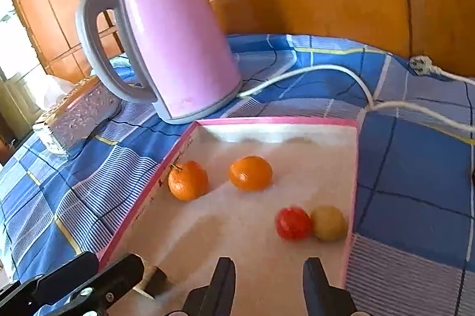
Query: At which pixel can you see a red tomato, and how far away, in centimetres? Format: JSON
Result: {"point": [294, 222], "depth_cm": 20}
Query: Locate the pink-rimmed tray and estimate the distance from the camera (centimetres). Format: JSON
Result: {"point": [349, 231], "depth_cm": 18}
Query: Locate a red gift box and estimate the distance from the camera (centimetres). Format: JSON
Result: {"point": null, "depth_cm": null}
